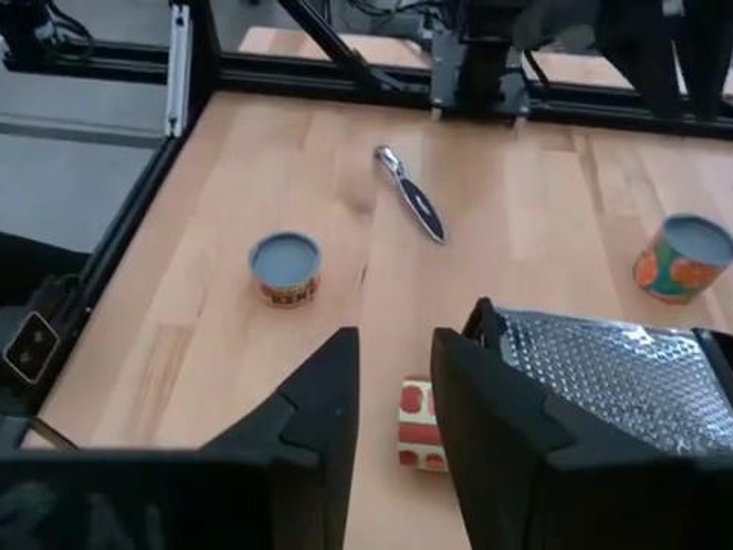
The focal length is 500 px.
**Question:** how far is pixel x=150, y=326 from pixel x=695, y=26 in real life
a. 17.7 inches b. 83.5 inches c. 181.0 inches d. 38.5 inches
**Answer:** a

**Question:** In this picture, how far from the camera is pixel x=150, y=326?
a. 7.7 inches b. 16.6 inches
**Answer:** b

**Question:** Compute the depth of pixel x=448, y=191 in camera coordinates.
a. 10.7 inches b. 15.3 inches c. 21.8 inches
**Answer:** c

**Question:** What's the spatial distance between pixel x=448, y=191 and pixel x=22, y=258?
a. 42.1 inches b. 23.2 inches
**Answer:** b

